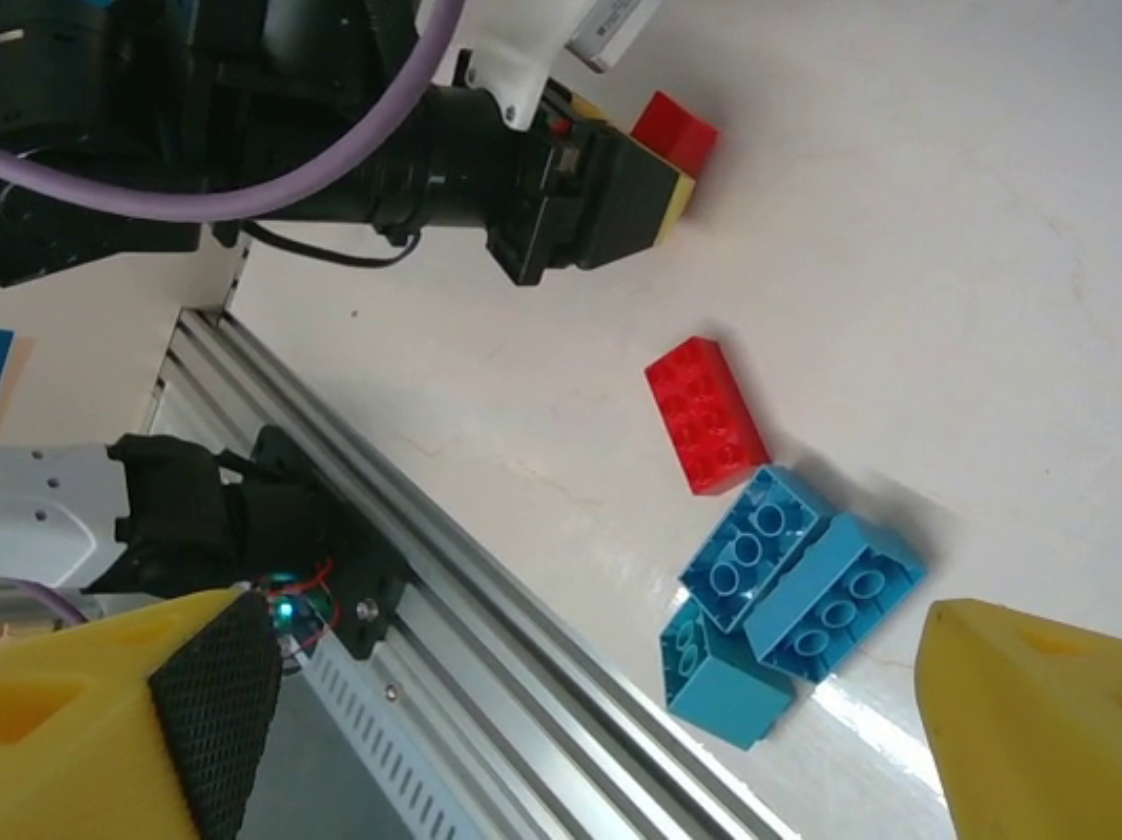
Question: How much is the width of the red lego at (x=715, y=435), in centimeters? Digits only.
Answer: 3.5

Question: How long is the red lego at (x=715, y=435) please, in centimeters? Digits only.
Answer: 6.5

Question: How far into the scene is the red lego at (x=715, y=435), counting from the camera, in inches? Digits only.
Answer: 13.9

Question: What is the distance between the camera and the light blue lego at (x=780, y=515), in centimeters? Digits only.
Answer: 33.4

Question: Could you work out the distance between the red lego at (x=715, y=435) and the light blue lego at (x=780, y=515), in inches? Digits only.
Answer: 1.7

